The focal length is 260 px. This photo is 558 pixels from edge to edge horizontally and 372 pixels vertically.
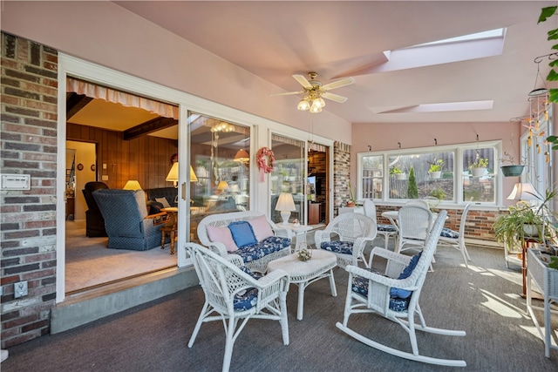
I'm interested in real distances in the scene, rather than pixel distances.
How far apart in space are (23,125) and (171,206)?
16.5 ft

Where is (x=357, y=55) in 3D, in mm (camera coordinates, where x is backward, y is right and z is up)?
(-3184, 973, 1613)

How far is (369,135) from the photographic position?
23.1 feet

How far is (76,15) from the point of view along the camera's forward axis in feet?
7.77

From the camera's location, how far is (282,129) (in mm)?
5031

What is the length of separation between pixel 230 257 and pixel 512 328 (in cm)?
269

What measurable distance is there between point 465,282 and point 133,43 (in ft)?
16.3

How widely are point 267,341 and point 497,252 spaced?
5140 millimetres

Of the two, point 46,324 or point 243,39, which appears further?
point 243,39

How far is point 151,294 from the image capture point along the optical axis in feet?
9.26

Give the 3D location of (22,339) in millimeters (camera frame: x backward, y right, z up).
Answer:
(-2064, -2053, -1227)

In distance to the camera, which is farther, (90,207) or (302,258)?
(90,207)

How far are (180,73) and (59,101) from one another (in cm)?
132

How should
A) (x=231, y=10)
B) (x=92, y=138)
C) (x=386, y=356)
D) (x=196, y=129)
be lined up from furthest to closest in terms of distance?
(x=92, y=138) → (x=196, y=129) → (x=231, y=10) → (x=386, y=356)

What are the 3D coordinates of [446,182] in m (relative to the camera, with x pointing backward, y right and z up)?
(-6.14, 3.99, 0.08)

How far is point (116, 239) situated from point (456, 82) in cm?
580

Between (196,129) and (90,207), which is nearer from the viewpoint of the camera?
(196,129)

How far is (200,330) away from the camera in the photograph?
2250 mm

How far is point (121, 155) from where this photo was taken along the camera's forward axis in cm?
741

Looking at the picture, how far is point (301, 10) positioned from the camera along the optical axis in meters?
2.42

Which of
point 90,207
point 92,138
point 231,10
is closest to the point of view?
point 231,10

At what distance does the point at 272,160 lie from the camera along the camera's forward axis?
15.0 feet

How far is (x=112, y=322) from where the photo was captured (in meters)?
2.38
